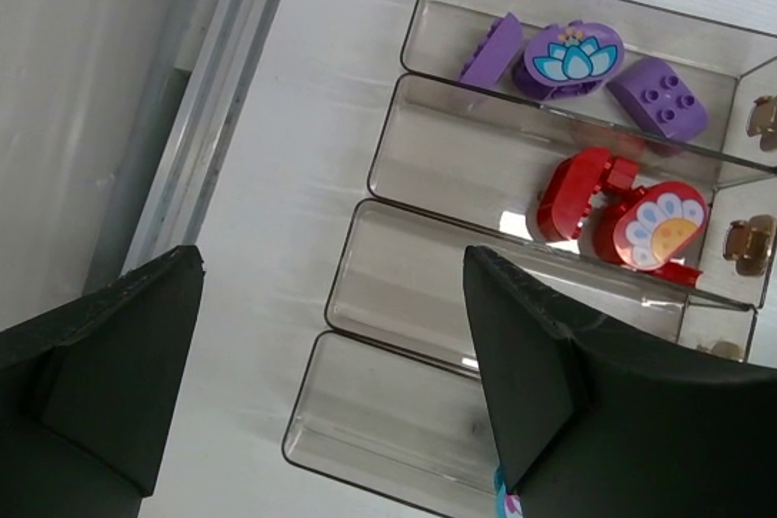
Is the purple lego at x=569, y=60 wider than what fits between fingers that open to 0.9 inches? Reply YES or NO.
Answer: YES
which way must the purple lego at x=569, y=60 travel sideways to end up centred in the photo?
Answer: left
